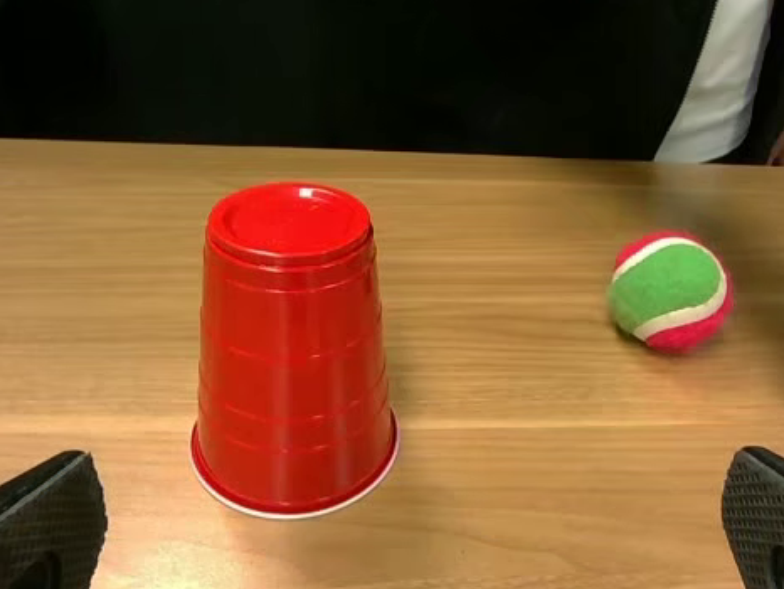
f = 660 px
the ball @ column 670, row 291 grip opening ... 2.5 inches
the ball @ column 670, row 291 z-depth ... 13.8 inches
